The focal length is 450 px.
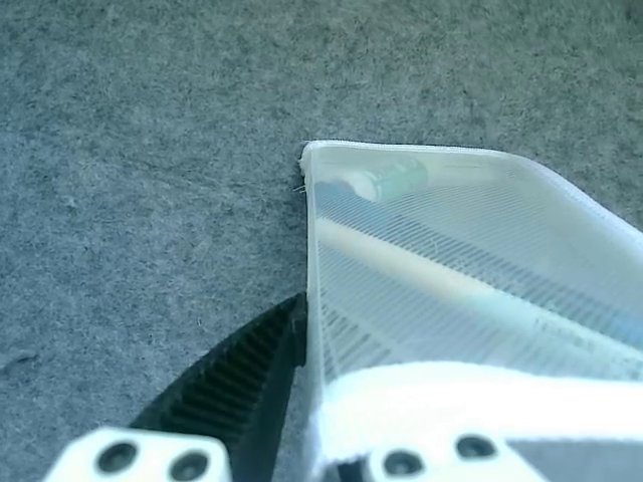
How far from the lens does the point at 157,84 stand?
0.245 metres

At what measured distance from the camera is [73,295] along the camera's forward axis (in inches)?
10.07

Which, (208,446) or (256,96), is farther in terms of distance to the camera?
(256,96)

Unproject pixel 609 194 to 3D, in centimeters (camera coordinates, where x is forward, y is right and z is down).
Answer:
(24.6, 15.6, -2.4)

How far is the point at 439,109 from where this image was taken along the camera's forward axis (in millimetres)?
244

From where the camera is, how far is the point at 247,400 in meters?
0.095

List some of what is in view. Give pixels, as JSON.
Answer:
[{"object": "long white pen", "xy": [422, 266]}]

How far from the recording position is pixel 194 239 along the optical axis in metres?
0.252

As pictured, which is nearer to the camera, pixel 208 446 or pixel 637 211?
pixel 208 446

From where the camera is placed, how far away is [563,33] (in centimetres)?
23.9

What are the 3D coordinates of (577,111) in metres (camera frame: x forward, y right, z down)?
(0.243, 0.137, -0.068)

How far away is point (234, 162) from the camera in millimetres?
248

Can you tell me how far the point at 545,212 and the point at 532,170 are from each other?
24 mm

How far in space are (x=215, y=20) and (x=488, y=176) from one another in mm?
168

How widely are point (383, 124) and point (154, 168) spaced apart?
12.7 centimetres

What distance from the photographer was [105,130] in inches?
9.74

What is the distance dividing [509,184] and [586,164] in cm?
4.2
